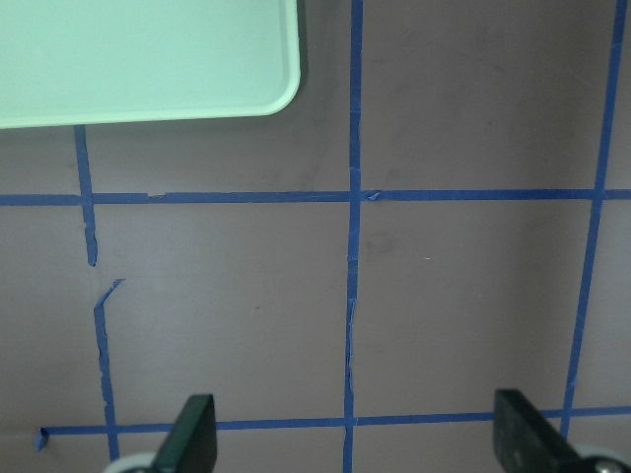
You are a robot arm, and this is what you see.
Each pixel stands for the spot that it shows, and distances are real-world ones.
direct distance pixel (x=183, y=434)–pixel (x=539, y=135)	41.4 cm
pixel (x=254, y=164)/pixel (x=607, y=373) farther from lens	pixel (x=607, y=373)
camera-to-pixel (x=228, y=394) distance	46.4 cm
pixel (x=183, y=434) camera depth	11.9 cm
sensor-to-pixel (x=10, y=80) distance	38.3 cm
